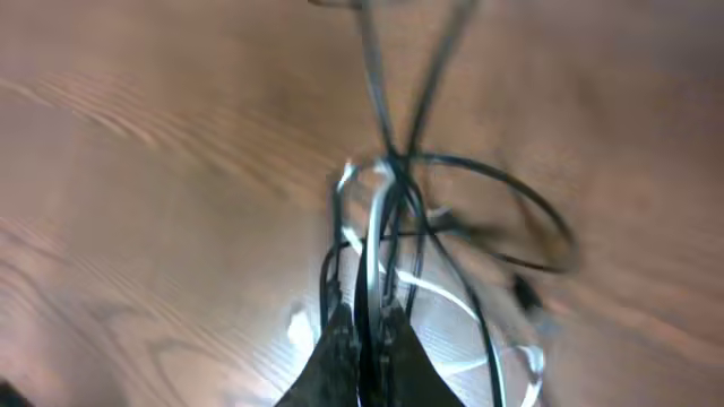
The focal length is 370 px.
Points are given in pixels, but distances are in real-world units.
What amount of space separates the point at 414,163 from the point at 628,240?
0.561ft

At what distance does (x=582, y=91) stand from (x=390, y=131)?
0.15 metres

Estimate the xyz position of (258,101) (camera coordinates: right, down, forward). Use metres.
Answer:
(-0.105, -0.105, 0.383)

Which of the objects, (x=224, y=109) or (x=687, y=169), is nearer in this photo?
(x=687, y=169)

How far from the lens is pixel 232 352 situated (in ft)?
1.24

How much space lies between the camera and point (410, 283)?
320mm

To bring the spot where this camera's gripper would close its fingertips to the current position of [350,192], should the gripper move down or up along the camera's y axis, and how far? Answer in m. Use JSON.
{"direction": "up", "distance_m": 0.043}

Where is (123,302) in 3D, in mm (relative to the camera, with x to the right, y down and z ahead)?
(-281, 120, 435)

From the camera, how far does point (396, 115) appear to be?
13.06 inches

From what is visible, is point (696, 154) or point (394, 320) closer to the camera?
point (394, 320)

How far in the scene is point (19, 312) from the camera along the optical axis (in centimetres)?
50.0

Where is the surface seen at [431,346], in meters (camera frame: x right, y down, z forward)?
(0.062, 0.123, 0.311)

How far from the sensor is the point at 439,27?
1.058ft

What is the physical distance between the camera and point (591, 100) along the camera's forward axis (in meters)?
0.28

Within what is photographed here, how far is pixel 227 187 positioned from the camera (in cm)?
39.0

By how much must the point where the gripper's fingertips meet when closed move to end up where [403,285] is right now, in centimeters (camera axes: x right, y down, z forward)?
(3.9, 3.9, 22.7)

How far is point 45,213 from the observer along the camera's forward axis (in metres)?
0.49

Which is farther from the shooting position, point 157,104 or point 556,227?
point 157,104

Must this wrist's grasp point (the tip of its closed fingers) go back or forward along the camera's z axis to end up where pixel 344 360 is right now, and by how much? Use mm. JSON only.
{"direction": "back", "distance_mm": 27}

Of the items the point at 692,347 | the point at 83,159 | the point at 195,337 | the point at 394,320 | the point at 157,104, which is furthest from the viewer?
the point at 83,159

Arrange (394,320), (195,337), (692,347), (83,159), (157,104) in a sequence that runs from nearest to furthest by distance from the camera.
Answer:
(394,320) < (692,347) < (195,337) < (157,104) < (83,159)

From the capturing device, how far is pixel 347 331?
0.08 m

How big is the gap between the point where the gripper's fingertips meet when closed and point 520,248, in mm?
236

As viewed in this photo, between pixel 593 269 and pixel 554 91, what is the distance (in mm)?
141

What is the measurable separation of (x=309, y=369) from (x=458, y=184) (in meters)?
0.27

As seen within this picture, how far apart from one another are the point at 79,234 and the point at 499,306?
0.50 metres

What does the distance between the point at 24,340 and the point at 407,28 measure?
24.72 inches
